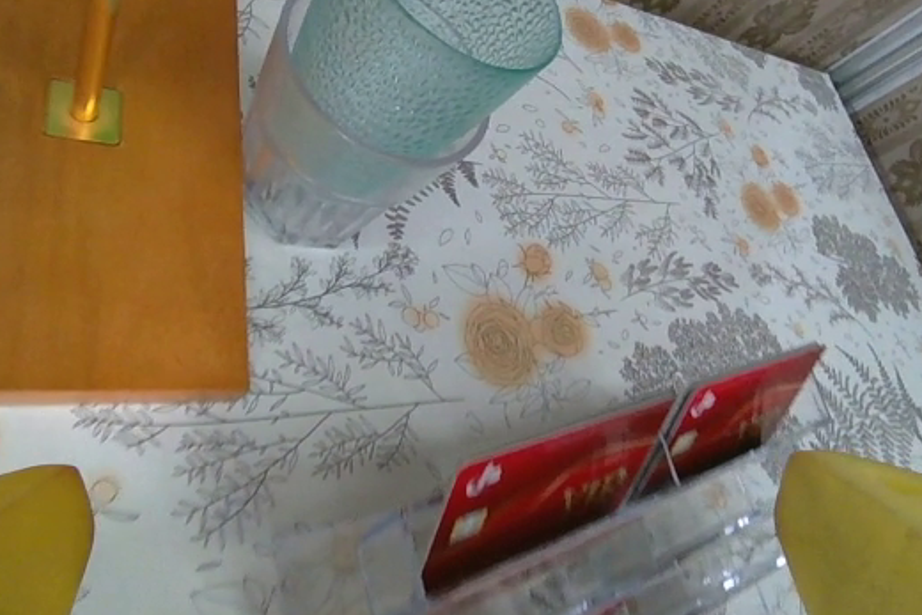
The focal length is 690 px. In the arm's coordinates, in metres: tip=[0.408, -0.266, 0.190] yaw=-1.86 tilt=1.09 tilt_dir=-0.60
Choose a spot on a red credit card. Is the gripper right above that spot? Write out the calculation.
Red credit card: at (522, 497)
Going straight down, the gripper lands at: (164, 590)
Offset right in the image ~ 0.072 m
Offset up in the image ~ 0.018 m
Image right, in the arm's axes = (cos(yaw), sin(yaw)) = (cos(-1.86), sin(-1.86)) = (-0.285, -0.958)
Image up, in the arm's axes = (-sin(yaw), cos(yaw)) = (0.958, -0.285)
Move = offset right * image right + offset up * image up = 0.072 * (-0.285, -0.958) + 0.018 * (0.958, -0.285) = (-0.003, -0.074) m
Target = tip + move = (0.408, -0.266) + (-0.003, -0.074) = (0.405, -0.340) m
Distance to move = sqrt((-0.003)**2 + (-0.074)**2) = 0.074 m
Lined up (within 0.02 m)? 0.074 >= 0.02, so no
